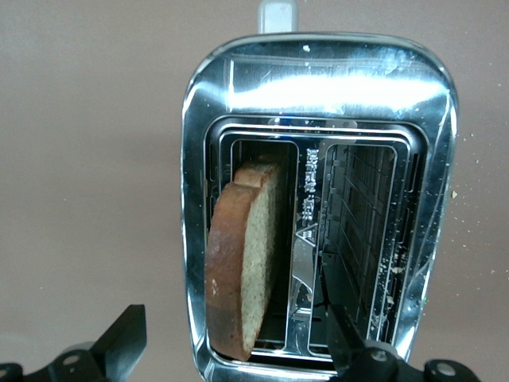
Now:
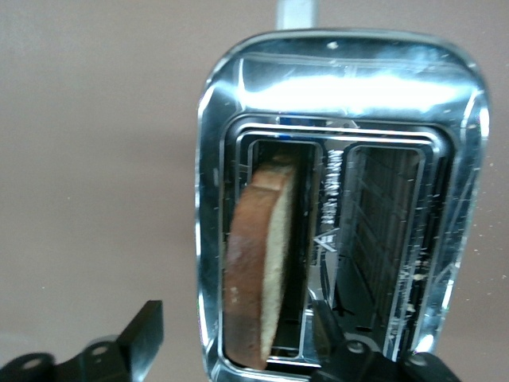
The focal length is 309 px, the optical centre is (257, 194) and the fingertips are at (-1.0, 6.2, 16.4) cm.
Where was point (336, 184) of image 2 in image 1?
[314, 181]
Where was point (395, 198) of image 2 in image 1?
[376, 194]
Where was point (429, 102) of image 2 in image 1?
[400, 101]
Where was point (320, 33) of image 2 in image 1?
[295, 36]
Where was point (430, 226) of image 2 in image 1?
[406, 220]
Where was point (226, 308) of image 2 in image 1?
[207, 300]
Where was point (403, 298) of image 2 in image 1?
[383, 291]
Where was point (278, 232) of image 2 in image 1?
[259, 228]
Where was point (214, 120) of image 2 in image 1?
[196, 121]
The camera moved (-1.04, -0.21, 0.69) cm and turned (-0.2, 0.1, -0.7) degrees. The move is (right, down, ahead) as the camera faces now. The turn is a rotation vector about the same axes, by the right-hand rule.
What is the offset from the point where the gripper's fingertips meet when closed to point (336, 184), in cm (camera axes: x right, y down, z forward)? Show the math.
Match in image 1: (314, 181)
Lens distortion: small
Without the rotation = (314, 181) rotated by (0.2, -0.1, 0.7) degrees = (314, 181)
Disparity in x = 314 - 336 = -22 px
Pixels from centre = 314 - 257 = 57 px
Depth = (focal length × move right - pixels from centre × move ahead) / disparity = (309 × (-1.04) - 57 × 0.69) / (-22) = (-321.36 - 39.33) / (-22) = -360.69 / (-22) = 16.4 cm
Right of the camera = (x - centre x) × depth / focal length = (336 - 257) × 16.4 / 309 = 4.2 cm
Down from the camera = (y - centre y) × depth / focal length = (184 - 194) × 16.4 / 309 = -0.5 cm
From the fingertips = (right, down, depth) - fingertips = (4.2, -0.5, 16.4) - (-1.0, 6.2, 16.4) = (5.2, -6.7, 0.0) cm
Would the fingertips close on that exact spot? no
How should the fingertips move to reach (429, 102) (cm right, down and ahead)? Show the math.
Match in image 1: (400, 101)
Lens distortion: small
Without the rotation = (400, 101) rotated by (0.2, -0.1, 0.7) degrees = (401, 102)
Disparity in x = 401 - 429 = -28 px
Pixels from centre = 401 - 257 = 144 px
Depth = (focal length × move right - pixels from centre × move ahead) / disparity = (309 × (-1.04) - 144 × 0.69) / (-28) = (-321.36 - 99.36) / (-28) = -420.72 / (-28) = 15.0 cm
Right of the camera = (x - centre x) × depth / focal length = (429 - 257) × 15.0 / 309 = 8.3 cm
Down from the camera = (y - centre y) × depth / focal length = (102 - 194) × 15.0 / 309 = -4.5 cm
From the fingertips = (right, down, depth) - fingertips = (8.3, -4.5, 15.0) - (-1.0, 6.2, 16.4) = (9.3, -10.7, -1.4) cm
Would the fingertips close on that exact spot? no
